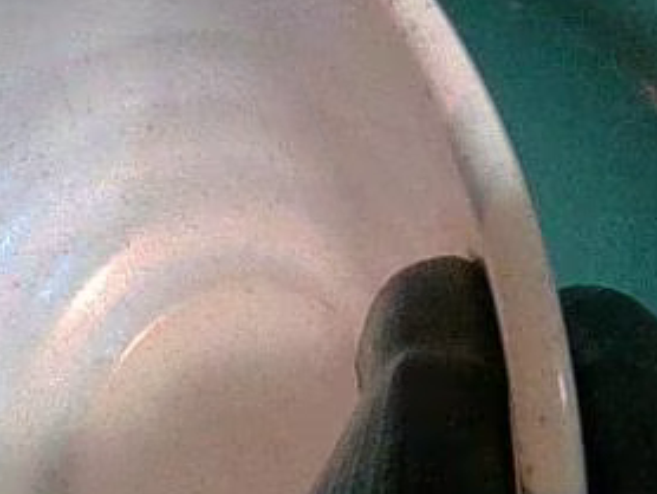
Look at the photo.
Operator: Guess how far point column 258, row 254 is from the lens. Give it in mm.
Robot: 138 mm.
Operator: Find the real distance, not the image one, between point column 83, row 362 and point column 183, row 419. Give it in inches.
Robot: 0.9 in.
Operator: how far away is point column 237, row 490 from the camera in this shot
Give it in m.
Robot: 0.135 m.
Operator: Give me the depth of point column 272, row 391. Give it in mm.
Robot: 133 mm.
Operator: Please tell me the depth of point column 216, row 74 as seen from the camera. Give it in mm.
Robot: 130 mm.
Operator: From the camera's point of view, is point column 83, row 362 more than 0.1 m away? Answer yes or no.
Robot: Yes.
